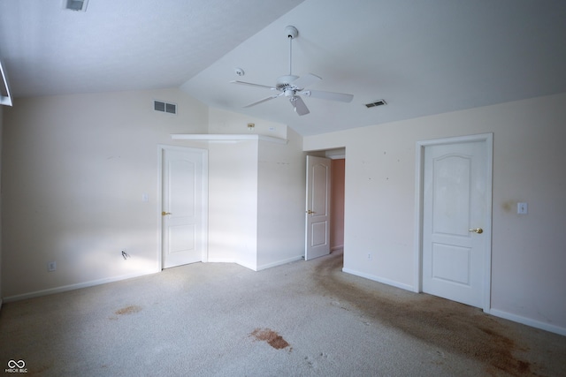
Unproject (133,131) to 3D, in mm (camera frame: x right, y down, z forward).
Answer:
(-2230, -860, 3912)

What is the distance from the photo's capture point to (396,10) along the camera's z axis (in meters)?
2.03

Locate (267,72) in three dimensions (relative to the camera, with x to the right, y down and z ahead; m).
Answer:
(-0.19, -1.41, 3.18)

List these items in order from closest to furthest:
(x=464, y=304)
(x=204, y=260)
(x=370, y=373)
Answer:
1. (x=370, y=373)
2. (x=464, y=304)
3. (x=204, y=260)

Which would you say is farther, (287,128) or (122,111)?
(287,128)

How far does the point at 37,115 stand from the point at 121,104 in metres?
0.95

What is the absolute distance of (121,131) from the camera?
380 cm

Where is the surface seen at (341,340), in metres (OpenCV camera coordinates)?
(0.54, 1.40, 2.41)

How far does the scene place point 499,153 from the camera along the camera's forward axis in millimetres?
2881

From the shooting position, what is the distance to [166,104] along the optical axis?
4.25m

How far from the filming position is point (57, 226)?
336cm

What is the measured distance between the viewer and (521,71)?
2.38 metres

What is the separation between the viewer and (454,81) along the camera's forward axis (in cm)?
270

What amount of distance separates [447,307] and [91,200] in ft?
15.6

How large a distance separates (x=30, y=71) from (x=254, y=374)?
3375 mm

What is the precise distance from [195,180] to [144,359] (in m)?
2.97

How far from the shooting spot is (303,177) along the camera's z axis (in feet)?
16.7

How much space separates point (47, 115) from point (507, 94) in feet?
17.4

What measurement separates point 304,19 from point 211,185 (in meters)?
3.21

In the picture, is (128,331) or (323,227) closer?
(128,331)

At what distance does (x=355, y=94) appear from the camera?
10.6 feet

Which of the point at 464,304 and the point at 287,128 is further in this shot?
the point at 287,128

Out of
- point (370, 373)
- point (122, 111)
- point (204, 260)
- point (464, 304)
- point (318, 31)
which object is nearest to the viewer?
point (370, 373)
